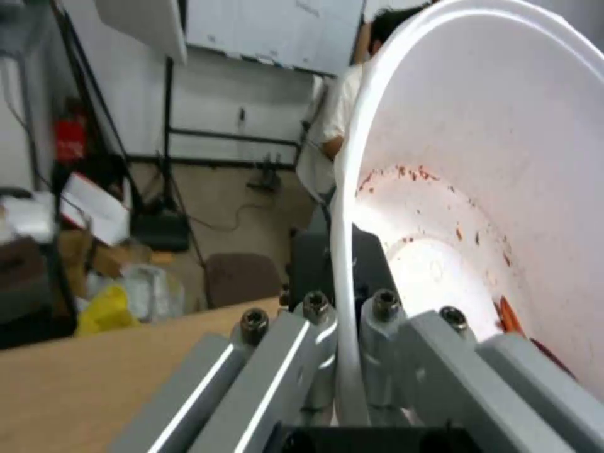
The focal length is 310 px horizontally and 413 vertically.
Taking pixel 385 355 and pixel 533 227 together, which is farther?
pixel 533 227

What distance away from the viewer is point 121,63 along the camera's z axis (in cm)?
235.7

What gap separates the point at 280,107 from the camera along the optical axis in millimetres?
3060

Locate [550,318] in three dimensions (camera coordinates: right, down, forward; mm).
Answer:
(172, 47, 209)

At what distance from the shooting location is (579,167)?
0.629 feet

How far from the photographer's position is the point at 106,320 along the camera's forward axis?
117.3cm

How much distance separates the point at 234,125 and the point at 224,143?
161 mm

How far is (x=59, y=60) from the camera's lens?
2076mm

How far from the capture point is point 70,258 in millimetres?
1377

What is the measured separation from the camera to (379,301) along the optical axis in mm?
98

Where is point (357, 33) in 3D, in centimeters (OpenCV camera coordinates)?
(54.5, -141.8, 296.0)

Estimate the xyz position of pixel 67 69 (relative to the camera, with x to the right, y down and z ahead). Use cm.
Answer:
(-165.0, -83.8, 212.7)

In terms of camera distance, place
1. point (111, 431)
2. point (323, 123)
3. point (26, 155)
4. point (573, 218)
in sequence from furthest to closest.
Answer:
point (323, 123)
point (26, 155)
point (111, 431)
point (573, 218)

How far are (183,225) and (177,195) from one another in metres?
0.249

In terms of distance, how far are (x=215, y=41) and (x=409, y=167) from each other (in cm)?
249.5

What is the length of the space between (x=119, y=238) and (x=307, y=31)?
2.039 meters

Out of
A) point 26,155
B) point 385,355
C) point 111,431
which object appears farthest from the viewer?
point 26,155

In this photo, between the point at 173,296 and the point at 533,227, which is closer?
the point at 533,227

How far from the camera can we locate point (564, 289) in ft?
0.670

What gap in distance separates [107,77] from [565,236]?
113.17 inches

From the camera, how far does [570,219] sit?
0.201 meters

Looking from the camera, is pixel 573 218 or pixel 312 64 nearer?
pixel 573 218

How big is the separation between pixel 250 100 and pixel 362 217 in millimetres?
2891
